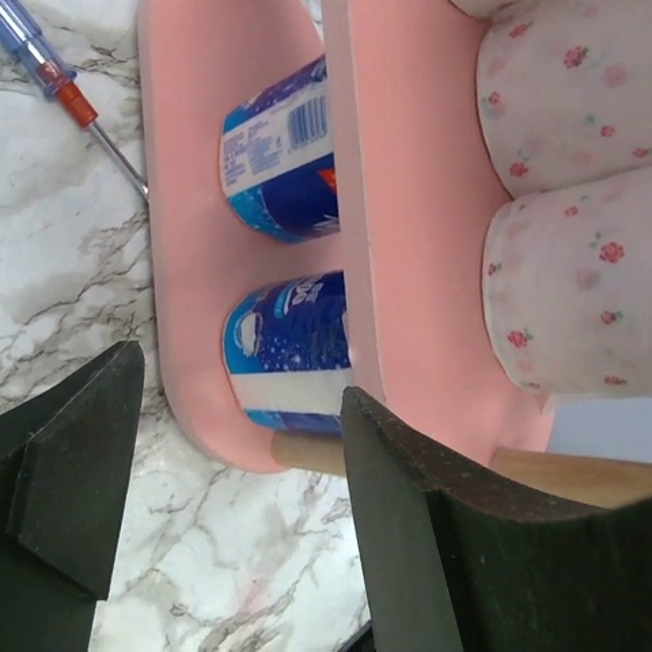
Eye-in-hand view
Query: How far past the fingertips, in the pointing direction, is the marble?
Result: About 14.3 cm along the axis.
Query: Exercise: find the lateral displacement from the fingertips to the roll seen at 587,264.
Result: Something like 15.1 cm to the right.
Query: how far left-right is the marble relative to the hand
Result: Around 14.3 cm to the left.
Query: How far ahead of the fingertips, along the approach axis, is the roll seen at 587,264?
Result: 9.1 cm.
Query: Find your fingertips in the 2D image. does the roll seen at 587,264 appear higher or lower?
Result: The roll seen at 587,264 is higher in the 2D image.
